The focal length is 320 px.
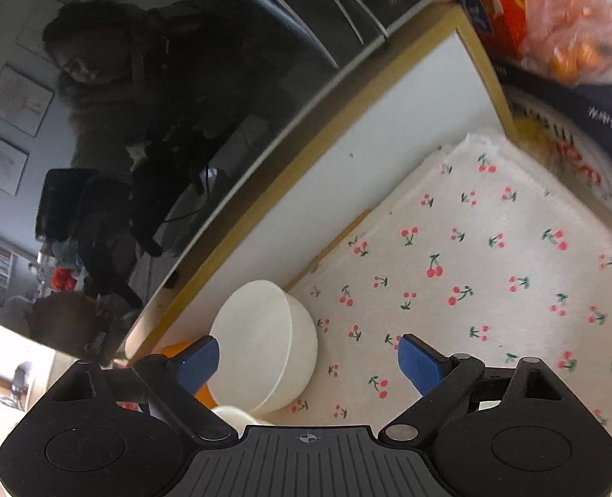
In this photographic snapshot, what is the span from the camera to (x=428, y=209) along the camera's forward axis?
0.23m

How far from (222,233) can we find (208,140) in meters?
0.11

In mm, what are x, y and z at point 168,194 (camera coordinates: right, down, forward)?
(-84, -33, 180)

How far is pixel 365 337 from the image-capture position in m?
0.22

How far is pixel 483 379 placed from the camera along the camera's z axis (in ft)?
0.23

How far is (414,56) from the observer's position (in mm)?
201

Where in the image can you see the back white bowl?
(265,344)

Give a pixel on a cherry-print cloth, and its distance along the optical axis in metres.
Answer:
[499, 288], 0.164 metres

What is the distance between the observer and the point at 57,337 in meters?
0.21

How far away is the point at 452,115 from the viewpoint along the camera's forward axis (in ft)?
0.79

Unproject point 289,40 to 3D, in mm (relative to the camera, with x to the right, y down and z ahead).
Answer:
(-9, -112, 145)

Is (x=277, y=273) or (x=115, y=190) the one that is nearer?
(x=115, y=190)

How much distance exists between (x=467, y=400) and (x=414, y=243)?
17.0 centimetres

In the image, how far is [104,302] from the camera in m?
0.21

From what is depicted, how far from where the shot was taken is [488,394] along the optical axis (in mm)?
65

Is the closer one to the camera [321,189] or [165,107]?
[165,107]

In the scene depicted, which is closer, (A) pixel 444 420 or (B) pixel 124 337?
(A) pixel 444 420

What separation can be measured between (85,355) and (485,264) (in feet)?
1.10

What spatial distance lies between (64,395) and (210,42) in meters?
0.17
